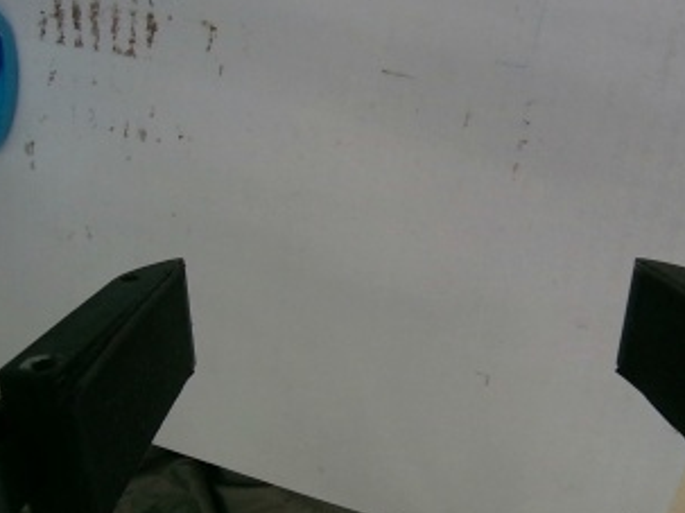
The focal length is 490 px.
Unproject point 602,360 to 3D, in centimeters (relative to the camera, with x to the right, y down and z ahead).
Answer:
(12.6, 5.0, 23.4)

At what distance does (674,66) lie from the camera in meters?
0.203

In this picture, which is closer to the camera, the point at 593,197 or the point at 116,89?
the point at 593,197

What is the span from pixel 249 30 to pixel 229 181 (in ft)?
0.250

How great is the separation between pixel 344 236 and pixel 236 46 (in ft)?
0.360

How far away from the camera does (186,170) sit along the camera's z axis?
26.7cm

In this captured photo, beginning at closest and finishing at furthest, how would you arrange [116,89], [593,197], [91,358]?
[91,358] < [593,197] < [116,89]

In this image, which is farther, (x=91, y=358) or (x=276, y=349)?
(x=276, y=349)

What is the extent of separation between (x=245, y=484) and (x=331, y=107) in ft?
0.755

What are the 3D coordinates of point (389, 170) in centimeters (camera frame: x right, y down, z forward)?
(2.3, -4.2, 24.0)

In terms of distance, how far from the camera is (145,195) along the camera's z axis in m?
0.275

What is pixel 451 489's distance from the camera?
0.266 m

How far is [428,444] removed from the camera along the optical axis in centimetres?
26.4

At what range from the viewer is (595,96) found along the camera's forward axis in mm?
213

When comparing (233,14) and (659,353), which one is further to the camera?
(233,14)

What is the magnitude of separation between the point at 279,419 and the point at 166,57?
206mm

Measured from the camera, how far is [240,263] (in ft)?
0.884

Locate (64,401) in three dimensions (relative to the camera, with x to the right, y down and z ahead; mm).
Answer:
(-34, 18, 61)

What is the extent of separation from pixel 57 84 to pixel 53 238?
0.289ft

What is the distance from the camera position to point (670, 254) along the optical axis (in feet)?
0.713

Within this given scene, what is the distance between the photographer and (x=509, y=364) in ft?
0.803

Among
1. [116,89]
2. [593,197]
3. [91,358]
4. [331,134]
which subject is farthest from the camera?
[116,89]

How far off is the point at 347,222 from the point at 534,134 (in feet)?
0.323
